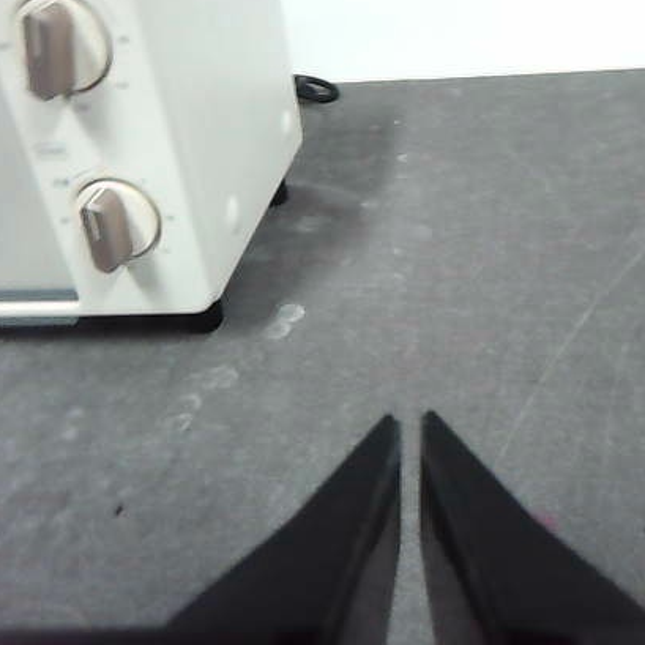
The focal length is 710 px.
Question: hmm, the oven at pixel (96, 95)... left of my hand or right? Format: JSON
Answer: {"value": "left"}

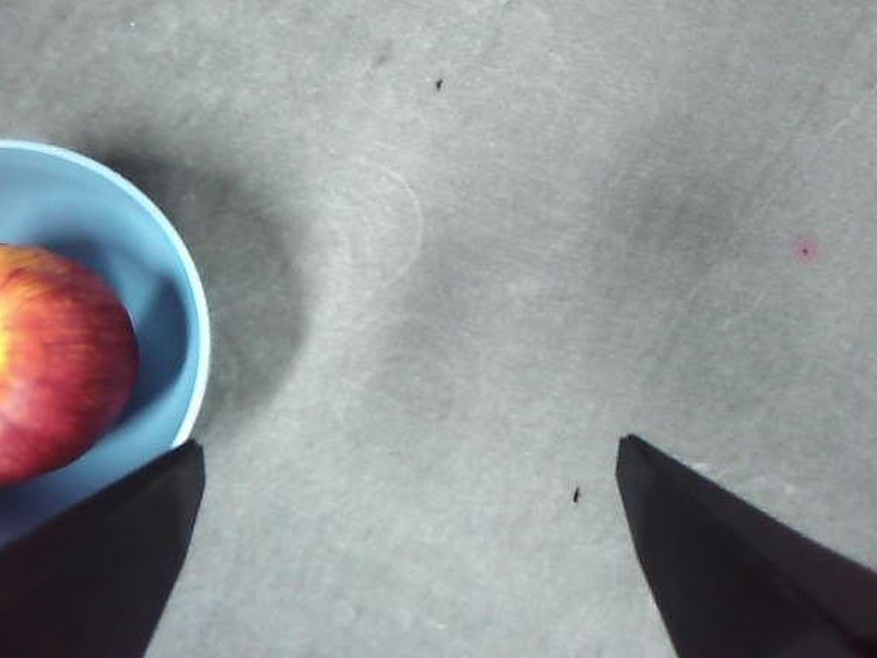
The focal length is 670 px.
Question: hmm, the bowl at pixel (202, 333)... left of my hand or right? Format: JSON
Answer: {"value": "left"}

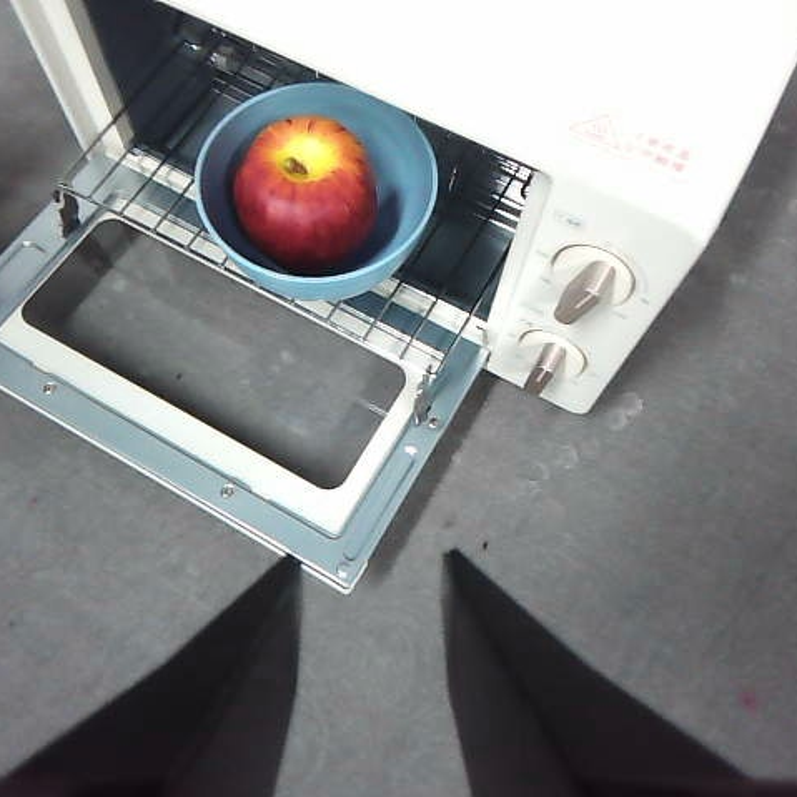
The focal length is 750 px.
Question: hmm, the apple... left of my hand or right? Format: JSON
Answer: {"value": "left"}

